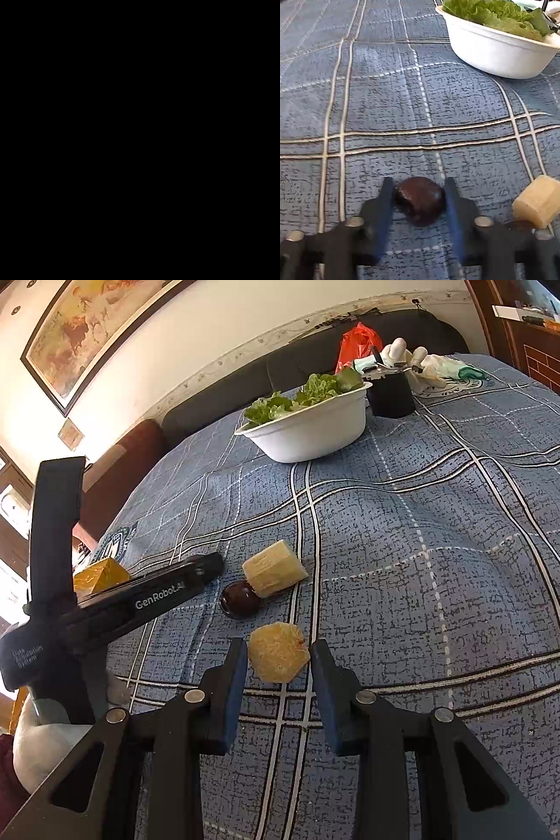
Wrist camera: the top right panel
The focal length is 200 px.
Set the gripper width for the dark purple round fruit at (419, 202): how wide is it? Use centimeters. Format: JSON -> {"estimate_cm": 2.5}
